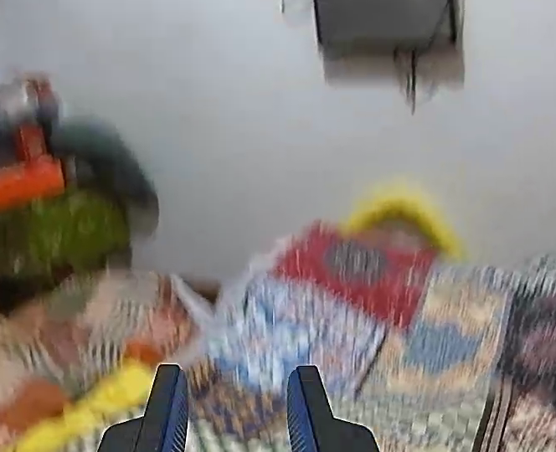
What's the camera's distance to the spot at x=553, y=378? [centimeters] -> I'd say 62.7 centimeters.
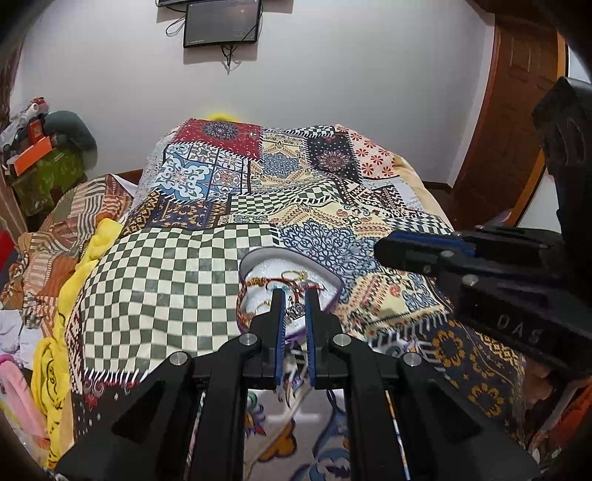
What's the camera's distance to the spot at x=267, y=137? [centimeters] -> I'd say 63.1 centimeters.
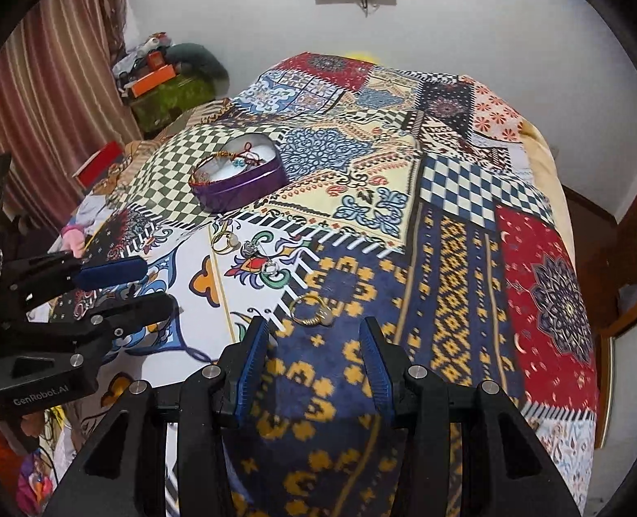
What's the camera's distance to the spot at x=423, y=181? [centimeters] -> I'd say 21.6 centimeters.
